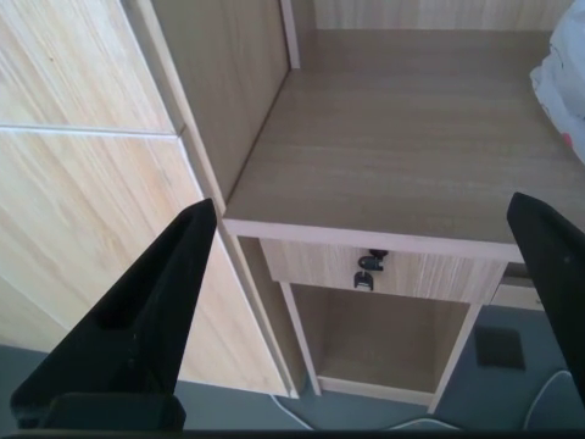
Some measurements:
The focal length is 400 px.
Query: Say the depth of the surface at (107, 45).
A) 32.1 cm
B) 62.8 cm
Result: A
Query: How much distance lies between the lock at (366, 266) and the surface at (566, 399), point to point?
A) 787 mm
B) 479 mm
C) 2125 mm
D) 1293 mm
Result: A
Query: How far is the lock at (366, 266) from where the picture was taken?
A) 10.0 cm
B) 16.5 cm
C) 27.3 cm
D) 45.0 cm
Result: D
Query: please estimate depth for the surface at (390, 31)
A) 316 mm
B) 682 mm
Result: B
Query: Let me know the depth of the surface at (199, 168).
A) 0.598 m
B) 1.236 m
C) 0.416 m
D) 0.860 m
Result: C
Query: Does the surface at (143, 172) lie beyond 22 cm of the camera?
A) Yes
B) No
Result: A
